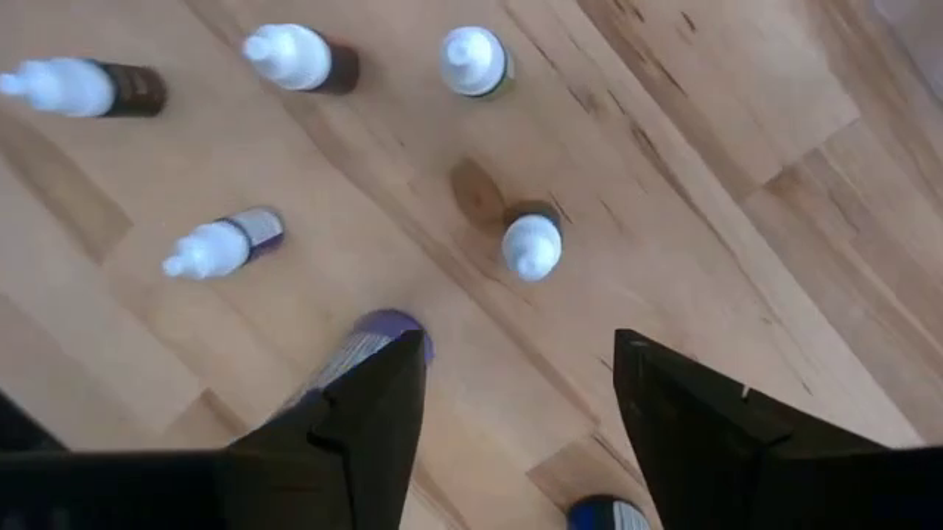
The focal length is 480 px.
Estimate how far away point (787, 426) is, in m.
0.063
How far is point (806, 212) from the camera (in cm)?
15.9
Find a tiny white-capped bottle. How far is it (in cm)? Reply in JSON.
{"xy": [224, 243], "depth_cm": 15.6}
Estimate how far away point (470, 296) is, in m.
0.185
